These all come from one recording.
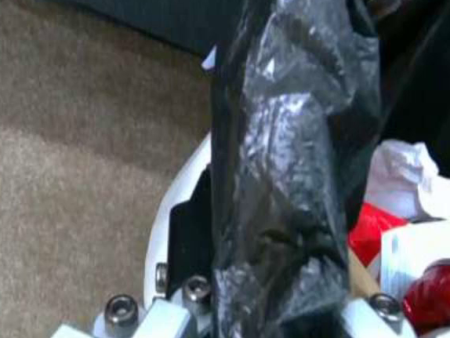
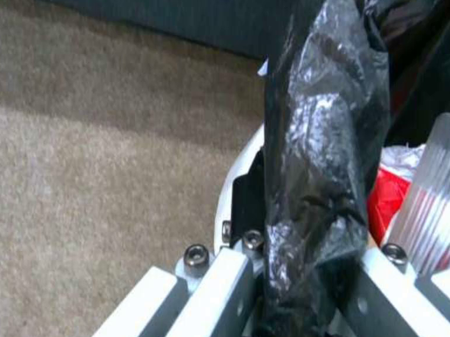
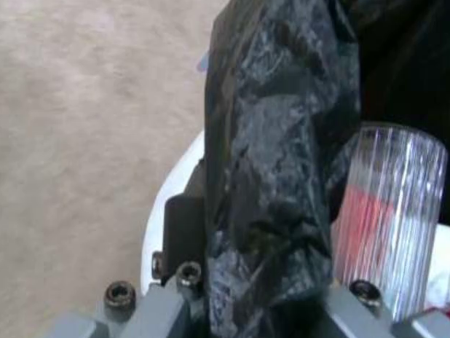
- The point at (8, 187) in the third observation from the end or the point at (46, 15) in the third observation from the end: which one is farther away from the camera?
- The point at (46, 15) in the third observation from the end.
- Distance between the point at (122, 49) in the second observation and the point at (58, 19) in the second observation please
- 101 millimeters.
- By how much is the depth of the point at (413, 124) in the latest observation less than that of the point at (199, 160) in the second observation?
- 278 millimeters.
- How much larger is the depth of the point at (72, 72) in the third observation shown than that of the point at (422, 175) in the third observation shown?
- 350 millimeters.
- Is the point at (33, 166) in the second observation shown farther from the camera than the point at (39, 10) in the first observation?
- No.
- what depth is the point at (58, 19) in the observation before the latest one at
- 468 millimeters.
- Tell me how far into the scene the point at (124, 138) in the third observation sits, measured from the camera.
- 515 millimeters.
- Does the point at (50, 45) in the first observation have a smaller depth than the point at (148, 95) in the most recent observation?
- Yes.
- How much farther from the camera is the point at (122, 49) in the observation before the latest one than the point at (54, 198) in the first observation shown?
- 81 millimeters.
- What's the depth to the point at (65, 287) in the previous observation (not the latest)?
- 361 millimeters.
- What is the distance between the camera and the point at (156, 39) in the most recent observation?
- 610 millimeters.
